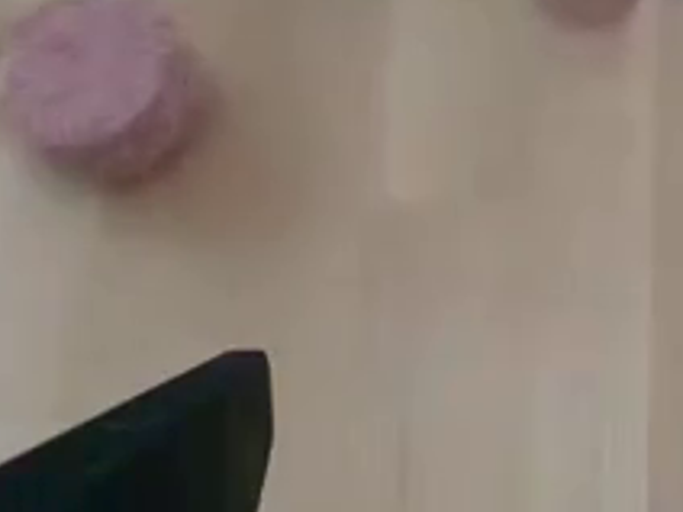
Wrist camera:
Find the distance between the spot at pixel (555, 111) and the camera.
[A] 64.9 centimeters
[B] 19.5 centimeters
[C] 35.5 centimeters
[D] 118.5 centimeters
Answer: [C]
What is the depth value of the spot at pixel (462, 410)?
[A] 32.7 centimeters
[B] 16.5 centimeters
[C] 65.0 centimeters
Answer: [A]
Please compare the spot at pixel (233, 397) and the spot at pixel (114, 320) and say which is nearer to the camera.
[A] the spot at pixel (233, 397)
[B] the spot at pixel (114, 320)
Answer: [A]
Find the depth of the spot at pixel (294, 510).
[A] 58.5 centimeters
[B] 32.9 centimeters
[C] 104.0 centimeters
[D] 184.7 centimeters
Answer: [B]
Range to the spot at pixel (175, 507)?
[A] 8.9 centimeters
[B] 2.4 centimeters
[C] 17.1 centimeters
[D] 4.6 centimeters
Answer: [A]
